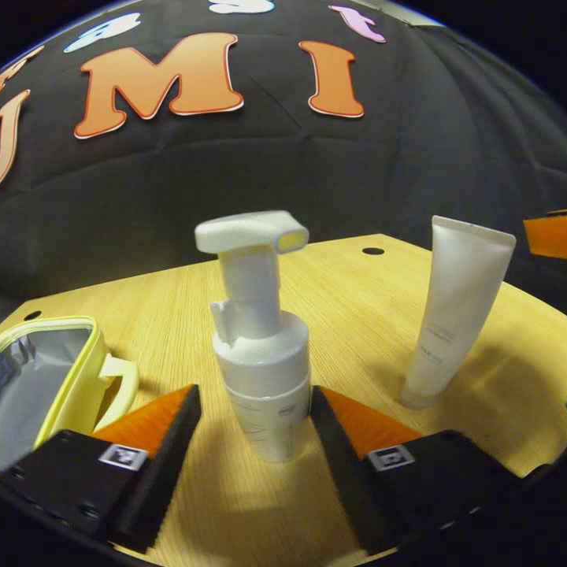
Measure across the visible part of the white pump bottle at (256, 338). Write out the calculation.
True size ≈ 4.1 cm
Endpoints: (213, 343), (308, 332)
Apparent size = √((308 - 213)² + (343 - 332)²) = 96 px
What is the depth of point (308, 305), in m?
0.379
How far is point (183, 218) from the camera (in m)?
0.556
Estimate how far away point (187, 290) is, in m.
0.473
